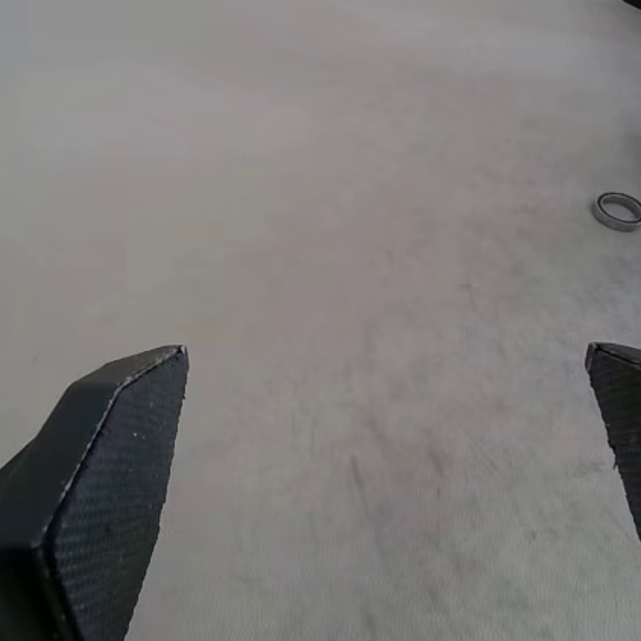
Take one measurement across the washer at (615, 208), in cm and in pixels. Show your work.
Actual size ~ 1.8 cm
Endpoints: (598, 197), (640, 225)
Apparent size = sqrt((640 - 598)**2 + (225 - 197)**2) = 50 px
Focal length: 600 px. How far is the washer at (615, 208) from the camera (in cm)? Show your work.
Distance from the camera = focal length * actual size / apparent size = 600 * 1.8 / 50 = 21.6 cm
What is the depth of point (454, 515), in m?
0.143
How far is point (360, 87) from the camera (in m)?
0.266
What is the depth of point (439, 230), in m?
0.207
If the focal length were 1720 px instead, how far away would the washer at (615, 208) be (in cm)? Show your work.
Distance from the camera = focal length * actual size / apparent size = 1720 * 1.8 / 50 = 61.9 cm
